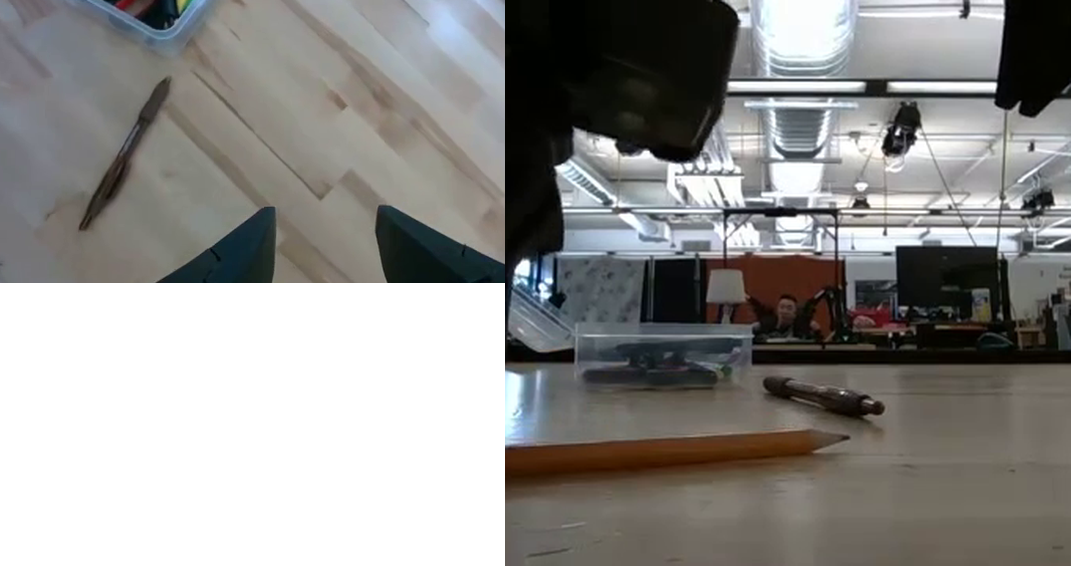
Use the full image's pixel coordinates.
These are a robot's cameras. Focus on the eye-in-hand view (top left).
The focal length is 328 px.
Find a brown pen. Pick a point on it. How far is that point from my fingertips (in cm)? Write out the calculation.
Where the fingertips would meet: pixel (333, 225), depth ≈ 10.9 cm
Brown pen: pixel (124, 154), depth ≈ 26.9 cm
Ahead = object depth − fingertip depth = 26.9 − 10.9 = 16.0 cm
Right of the fingertips ≈ -15.8 cm
Down from the fingertips ≈ -3.0 cm
Total distance = √(ahead² + right² + down²) = √(16.0² + (-15.8)² + (-3.0)²) = 22.7 cm
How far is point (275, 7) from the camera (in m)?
0.328
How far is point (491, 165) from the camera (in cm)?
33.7
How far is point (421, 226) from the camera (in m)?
0.090
